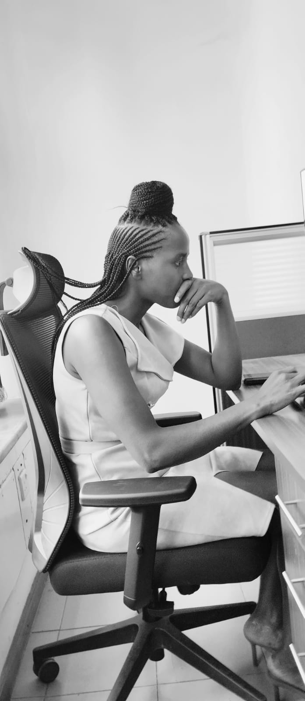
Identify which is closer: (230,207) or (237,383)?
(237,383)

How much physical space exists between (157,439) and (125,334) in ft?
0.80

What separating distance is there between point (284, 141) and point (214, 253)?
3.16 ft

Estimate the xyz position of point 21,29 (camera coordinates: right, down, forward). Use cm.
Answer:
(-66, -162, 299)

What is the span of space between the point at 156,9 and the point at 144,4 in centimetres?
6

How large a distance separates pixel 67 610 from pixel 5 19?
2.76 m

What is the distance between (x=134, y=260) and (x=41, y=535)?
0.62 m

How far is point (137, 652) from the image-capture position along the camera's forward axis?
1350 millimetres

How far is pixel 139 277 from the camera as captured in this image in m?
1.30

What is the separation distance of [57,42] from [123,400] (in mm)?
2566

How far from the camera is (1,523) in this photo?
156 centimetres

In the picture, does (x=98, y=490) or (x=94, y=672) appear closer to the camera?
(x=98, y=490)

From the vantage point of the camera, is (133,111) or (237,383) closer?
(237,383)

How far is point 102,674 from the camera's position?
61.3 inches

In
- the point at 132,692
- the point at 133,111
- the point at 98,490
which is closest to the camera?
the point at 98,490

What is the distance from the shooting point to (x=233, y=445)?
211 centimetres

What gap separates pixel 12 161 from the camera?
307 centimetres

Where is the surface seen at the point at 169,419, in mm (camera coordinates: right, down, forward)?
(45, 181, 1571)

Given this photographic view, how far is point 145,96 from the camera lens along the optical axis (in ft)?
9.98

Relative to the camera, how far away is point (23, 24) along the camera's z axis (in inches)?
118

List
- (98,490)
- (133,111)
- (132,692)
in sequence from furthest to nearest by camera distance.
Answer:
1. (133,111)
2. (132,692)
3. (98,490)

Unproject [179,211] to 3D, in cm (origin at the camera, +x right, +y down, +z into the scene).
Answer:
(14, -73, 312)

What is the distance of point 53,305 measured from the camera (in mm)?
1449
